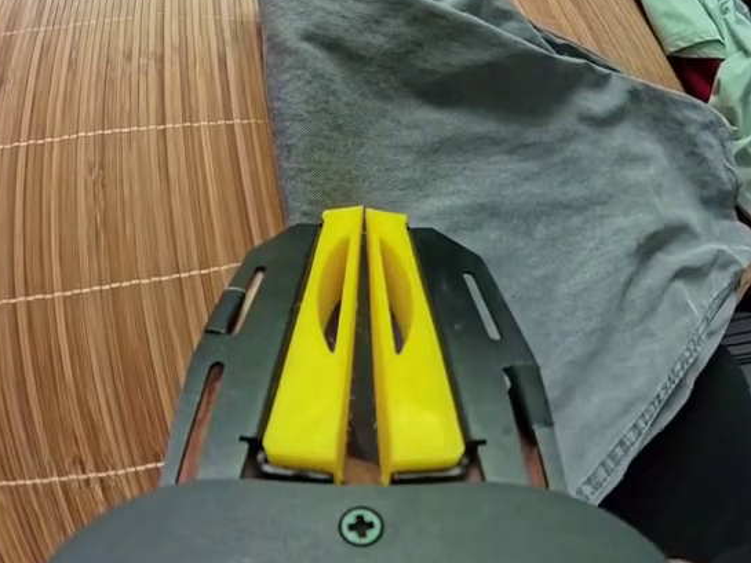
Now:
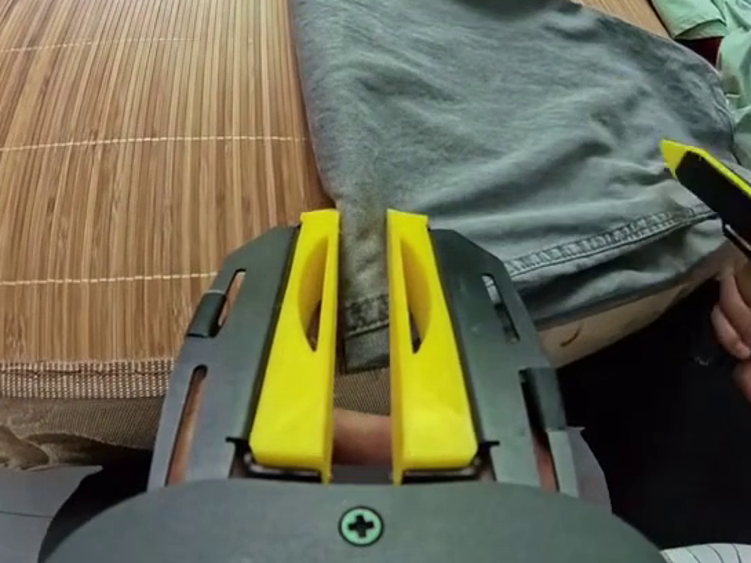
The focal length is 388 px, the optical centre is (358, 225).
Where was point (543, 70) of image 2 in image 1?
[581, 190]
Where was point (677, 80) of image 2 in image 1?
[694, 144]
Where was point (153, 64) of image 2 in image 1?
[115, 334]
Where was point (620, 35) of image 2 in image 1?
[645, 103]
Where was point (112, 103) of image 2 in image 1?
[82, 412]
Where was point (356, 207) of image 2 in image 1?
hidden
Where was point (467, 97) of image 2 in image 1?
[514, 274]
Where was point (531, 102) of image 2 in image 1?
[572, 247]
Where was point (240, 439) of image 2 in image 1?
on the gripper
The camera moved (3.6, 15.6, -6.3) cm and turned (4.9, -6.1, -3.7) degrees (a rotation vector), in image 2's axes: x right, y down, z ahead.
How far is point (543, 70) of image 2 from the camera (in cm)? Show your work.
Match in image 1: (581, 190)
Lens distortion: too large to triangulate
Estimated depth ≈ 33.1 cm
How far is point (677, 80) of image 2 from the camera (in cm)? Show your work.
Match in image 1: (694, 144)
Lens distortion: too large to triangulate
Estimated depth ≈ 40.3 cm
